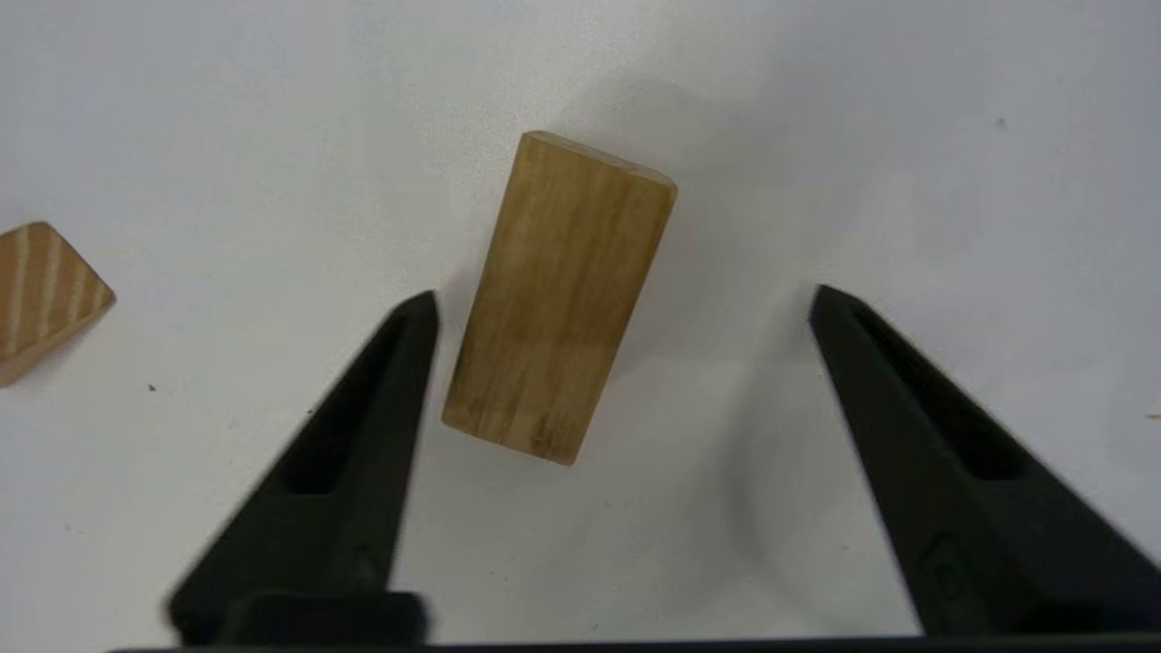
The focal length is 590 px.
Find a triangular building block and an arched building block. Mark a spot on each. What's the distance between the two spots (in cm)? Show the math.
Triangular building block: at (42, 300), depth ≈ 14.0 cm
Arched building block: at (558, 300), depth ≈ 10.8 cm
Difference across the image ≈ 12.6 cm
Depth difference = 14.0 − 10.8 = 3.2 cm
Distance = √(difference across the image² + depth difference²) = √(12.6² + 3.2²) = 13.0 cm
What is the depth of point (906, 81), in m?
0.119
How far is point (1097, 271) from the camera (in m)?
0.130
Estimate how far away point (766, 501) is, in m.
0.155
